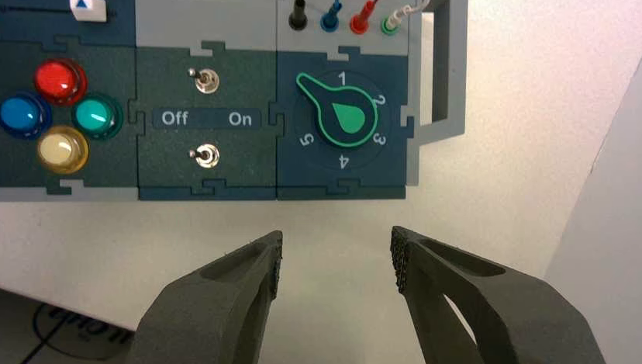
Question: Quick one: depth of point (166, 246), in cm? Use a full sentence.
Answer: Relative to the camera, point (166, 246) sits at a depth of 32.1 cm.

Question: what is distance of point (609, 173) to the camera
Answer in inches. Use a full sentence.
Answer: In this image, the depth of point (609, 173) is roughly 14.6 in.

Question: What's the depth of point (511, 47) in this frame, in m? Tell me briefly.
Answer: The camera sees point (511, 47) at a depth of 0.347 m.

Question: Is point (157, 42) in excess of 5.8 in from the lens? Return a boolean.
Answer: True

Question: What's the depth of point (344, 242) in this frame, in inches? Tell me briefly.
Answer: The range from the camera to point (344, 242) is 13.4 in.

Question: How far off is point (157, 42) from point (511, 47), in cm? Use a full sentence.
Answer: The actual distance between point (511, 47) and point (157, 42) is close to 34.0 cm.

